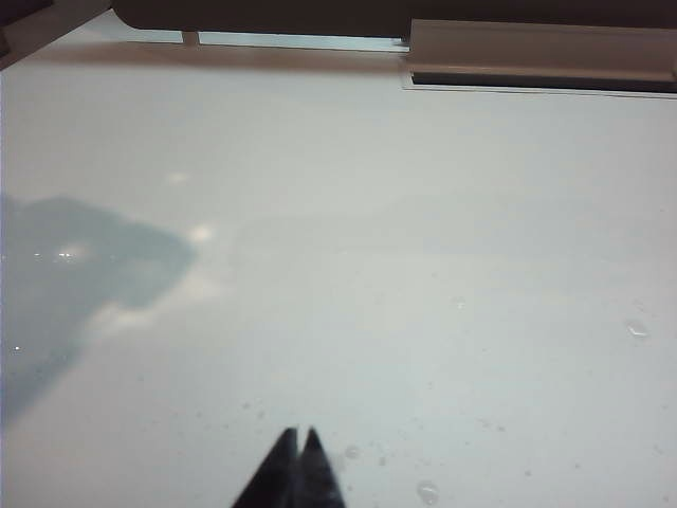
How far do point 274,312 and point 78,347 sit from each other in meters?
0.108

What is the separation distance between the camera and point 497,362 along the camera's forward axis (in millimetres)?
265

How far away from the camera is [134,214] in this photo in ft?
1.219

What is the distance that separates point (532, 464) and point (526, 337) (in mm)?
79

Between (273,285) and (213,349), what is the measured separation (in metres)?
0.060

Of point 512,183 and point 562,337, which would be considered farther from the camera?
point 512,183

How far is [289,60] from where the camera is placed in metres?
0.680

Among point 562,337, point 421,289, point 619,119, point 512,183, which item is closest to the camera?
point 562,337

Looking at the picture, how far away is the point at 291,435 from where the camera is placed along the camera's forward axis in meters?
0.226

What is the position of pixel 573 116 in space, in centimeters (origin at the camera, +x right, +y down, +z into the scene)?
(25.5, -15.6, 54.4)

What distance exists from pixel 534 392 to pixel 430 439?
64mm

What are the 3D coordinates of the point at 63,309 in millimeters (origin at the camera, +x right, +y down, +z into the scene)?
(-170, 33, 290)

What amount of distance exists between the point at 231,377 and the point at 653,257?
29.8 centimetres

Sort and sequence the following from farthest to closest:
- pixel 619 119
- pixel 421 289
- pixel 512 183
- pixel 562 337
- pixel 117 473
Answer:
pixel 619 119 → pixel 512 183 → pixel 421 289 → pixel 562 337 → pixel 117 473

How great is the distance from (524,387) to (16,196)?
1.314ft

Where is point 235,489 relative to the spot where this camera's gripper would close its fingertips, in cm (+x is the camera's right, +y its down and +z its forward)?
(-3.9, 6.3, 11.3)

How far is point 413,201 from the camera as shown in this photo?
0.395m

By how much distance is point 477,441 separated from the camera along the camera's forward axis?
8.94 inches

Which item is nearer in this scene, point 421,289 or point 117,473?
point 117,473

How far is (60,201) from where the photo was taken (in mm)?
383

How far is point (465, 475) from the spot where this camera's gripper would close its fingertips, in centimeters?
14.7

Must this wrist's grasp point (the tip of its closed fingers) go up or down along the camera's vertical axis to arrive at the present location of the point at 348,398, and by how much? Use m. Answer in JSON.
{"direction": "down", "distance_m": 0.035}

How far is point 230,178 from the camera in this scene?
41.9 cm

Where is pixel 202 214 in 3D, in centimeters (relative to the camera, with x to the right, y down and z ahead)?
(-11.3, -3.2, 37.4)

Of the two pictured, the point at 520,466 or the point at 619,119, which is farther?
the point at 619,119

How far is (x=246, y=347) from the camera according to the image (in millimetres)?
269

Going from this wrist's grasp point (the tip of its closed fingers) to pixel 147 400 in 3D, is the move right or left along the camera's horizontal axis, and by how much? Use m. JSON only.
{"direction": "left", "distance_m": 0.091}
